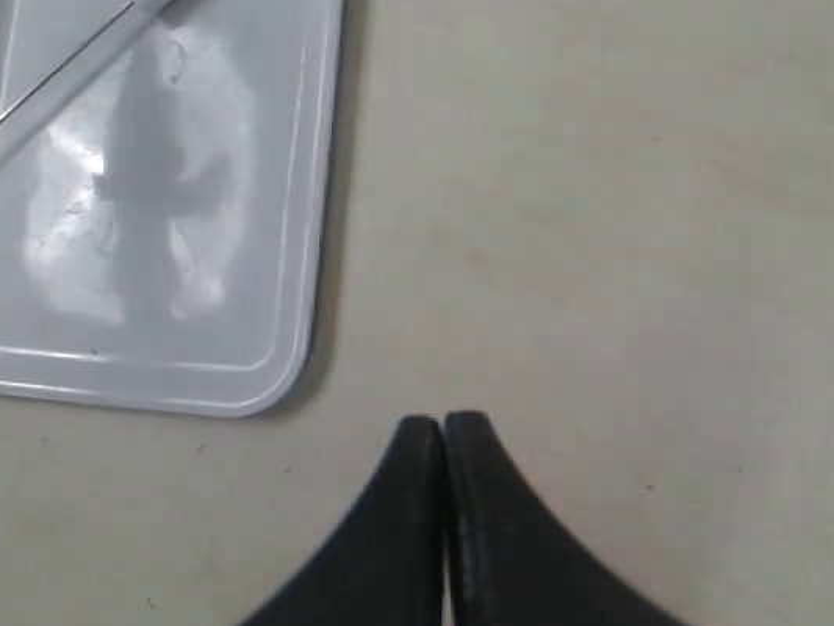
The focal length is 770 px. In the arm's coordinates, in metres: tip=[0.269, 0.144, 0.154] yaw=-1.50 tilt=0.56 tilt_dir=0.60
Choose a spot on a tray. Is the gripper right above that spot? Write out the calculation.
Tray: pixel (130, 238)
Where the gripper would land: (570, 411)
Gap right in the image ≈ -0.191 m
Gap up in the image ≈ 0.068 m
Image right, in the arm's axes = (cos(yaw), sin(yaw)) = (cos(-1.50), sin(-1.50)) = (0.071, -0.997)
Image up, in the arm's axes = (-sin(yaw), cos(yaw)) = (0.997, 0.071)
Move = gap right × image right + gap up × image up = -0.191 × (0.071, -0.997) + 0.068 × (0.997, 0.071) = (0.054, 0.195) m
Goal = tip + move = (0.269, 0.144) + (0.054, 0.195) = (0.323, 0.339) m
Length of the move = √(0.054² + 0.195²) = 0.202 m
Lined up (within 0.02 m)? 0.202 ≥ 0.02, so no
